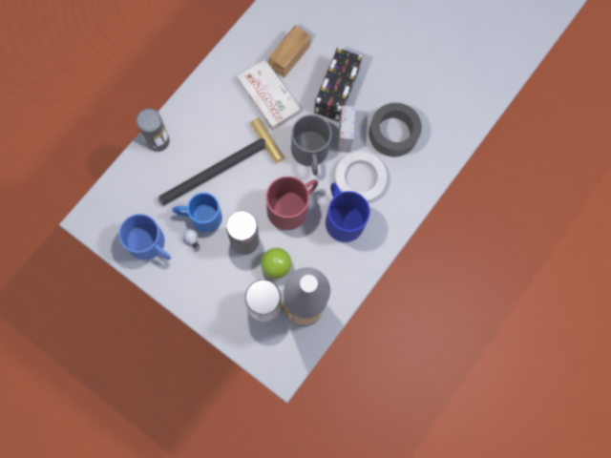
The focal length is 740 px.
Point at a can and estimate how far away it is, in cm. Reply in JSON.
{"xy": [263, 300], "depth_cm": 149.4}
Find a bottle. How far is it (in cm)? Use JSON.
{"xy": [305, 296], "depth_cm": 132.8}
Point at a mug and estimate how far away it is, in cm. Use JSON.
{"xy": [142, 237], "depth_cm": 162.4}
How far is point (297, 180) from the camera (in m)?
1.559
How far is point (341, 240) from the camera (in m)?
1.629
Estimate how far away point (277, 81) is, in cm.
169.7
